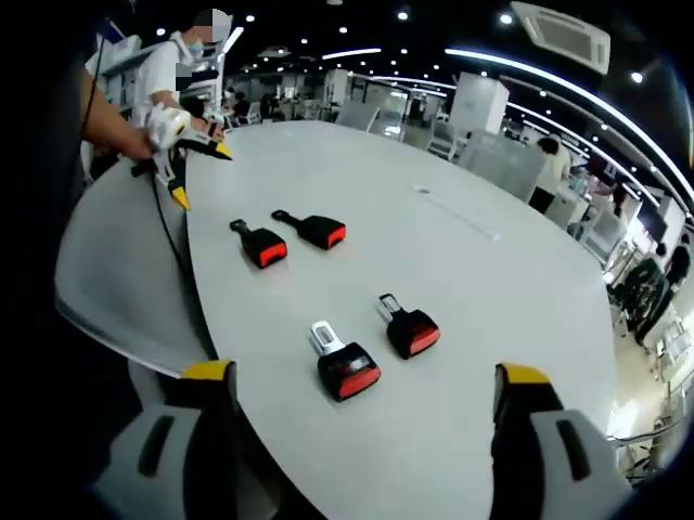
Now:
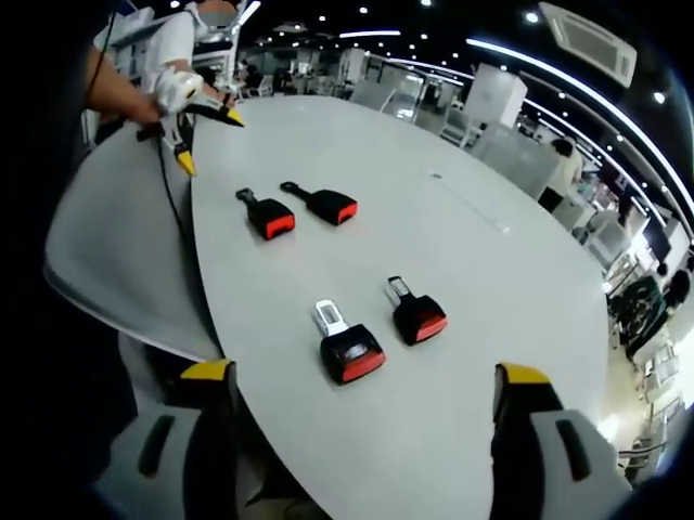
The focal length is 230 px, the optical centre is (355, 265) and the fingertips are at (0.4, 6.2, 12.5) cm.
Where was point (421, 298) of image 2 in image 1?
[413, 312]
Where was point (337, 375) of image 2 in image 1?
[335, 392]
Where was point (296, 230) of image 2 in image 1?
[288, 257]
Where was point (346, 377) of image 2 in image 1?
[343, 393]
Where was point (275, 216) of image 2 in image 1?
[268, 244]
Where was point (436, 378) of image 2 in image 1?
[432, 389]
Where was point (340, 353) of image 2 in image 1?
[337, 370]
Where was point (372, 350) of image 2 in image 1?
[367, 366]
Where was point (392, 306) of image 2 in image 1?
[384, 322]
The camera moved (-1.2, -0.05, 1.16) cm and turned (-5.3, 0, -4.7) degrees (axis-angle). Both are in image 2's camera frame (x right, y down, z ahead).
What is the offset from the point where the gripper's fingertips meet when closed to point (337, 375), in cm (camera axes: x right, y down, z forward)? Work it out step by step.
In image 1: (335, 392)
Lens distortion: too large to triangulate
Depth ≈ 19.0 cm
Right of the camera ≈ -1.6 cm
Down from the camera ≈ 10.0 cm
From the fingertips = (right, down, depth) - fingertips = (-1.6, 10.0, 19.0) - (0.4, 6.2, 12.5) = (-2.0, 3.8, 6.5) cm
Between the fingers? no
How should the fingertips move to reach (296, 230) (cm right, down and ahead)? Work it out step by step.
In image 1: (288, 257)
Lens distortion: small
Without the rotation = (288, 257) rotated by (5.3, 0, 4.7) degrees = (289, 230)
Shift in x = 289 - 296 = -7 px, too small to triangulate
Depth ≈ 32.6 cm
Right of the camera ≈ -8.6 cm
Down from the camera ≈ -5.1 cm
From the fingertips = (right, down, depth) - fingertips = (-8.6, -5.1, 32.6) - (0.4, 6.2, 12.5) = (-9.0, -11.3, 20.1) cm
Between the fingers? no
